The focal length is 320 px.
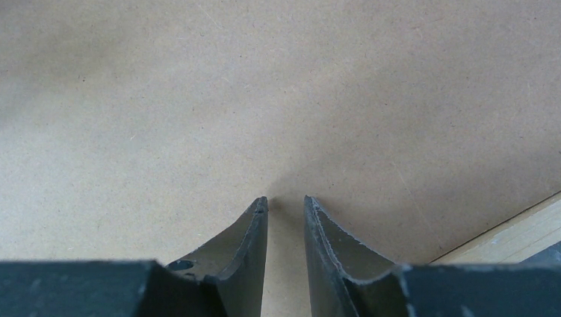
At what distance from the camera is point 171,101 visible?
163 mm

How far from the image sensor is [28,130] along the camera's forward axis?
17.7 cm

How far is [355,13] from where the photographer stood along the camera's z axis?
0.147m

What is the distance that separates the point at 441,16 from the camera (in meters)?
0.141

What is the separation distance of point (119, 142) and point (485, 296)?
17.4 cm

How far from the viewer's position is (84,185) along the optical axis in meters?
0.173

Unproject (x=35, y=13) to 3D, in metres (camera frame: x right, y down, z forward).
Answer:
(-0.129, -0.076, 0.174)

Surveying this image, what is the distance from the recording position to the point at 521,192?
0.456 feet

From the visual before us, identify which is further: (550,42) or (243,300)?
(550,42)

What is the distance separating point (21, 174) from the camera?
0.179 metres

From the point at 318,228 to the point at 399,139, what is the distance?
2.71 inches

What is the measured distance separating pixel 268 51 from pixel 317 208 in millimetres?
79

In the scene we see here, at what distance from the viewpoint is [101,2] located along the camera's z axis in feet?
0.549

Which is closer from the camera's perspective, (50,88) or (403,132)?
(403,132)

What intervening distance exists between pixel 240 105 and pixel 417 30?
0.088 m

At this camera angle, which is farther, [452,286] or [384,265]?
[384,265]

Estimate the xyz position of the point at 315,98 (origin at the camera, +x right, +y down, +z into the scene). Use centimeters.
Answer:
(1.7, -2.8, 15.2)

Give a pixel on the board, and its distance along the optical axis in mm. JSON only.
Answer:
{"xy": [272, 83], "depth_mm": 155}
